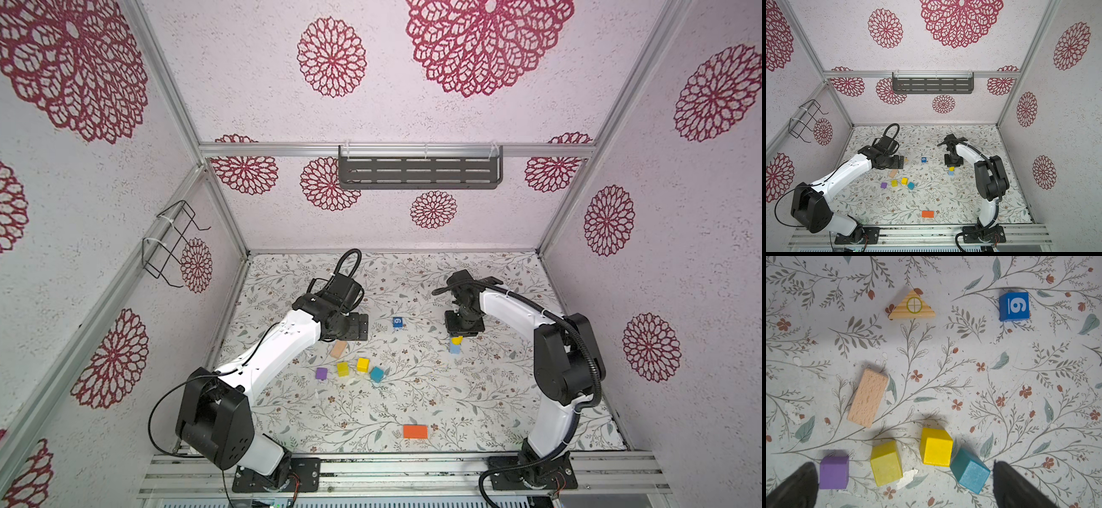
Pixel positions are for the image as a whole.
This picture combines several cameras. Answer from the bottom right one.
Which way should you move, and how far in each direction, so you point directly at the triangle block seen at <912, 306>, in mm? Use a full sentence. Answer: To center the triangle block seen at <912, 306> on the tool axis, the gripper moves 8mm right and 48mm up.
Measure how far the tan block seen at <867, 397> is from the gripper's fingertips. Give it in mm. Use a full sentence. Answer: The tan block seen at <867, 397> lies roughly 132mm from the fingertips.
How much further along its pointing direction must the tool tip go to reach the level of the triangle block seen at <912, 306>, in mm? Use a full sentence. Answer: The forward offset of the triangle block seen at <912, 306> from the gripper's fingertips along the gripper's axis is 162mm.
